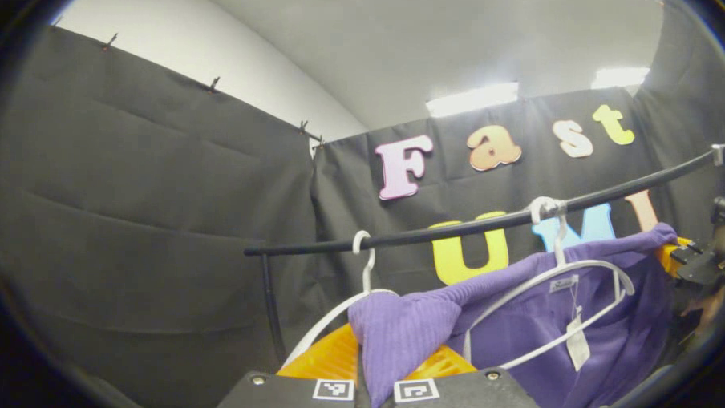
How far does the camera sit from the point at 478,19? A rough figure will do.
roughly 5 feet
Could you estimate how far the point at 382,133 is from the camera? A rough figure will do.
roughly 5 feet
What is the true 3D distance from the point at 400,257 to the point at 478,19? A rough figure will do.
roughly 8 feet
The point at 378,94 from the point at 481,154, distance? A rough figure will do.
roughly 7 feet
depth of the point at 378,94
A rough figure will do.
roughly 9 feet
What's the depth to the point at 400,257? A rough figure will do.
roughly 4 feet
What's the depth to the point at 350,143? A rough figure will do.
roughly 5 feet
What's nearer the camera in this picture, the point at 481,154 or the point at 431,40?
the point at 481,154
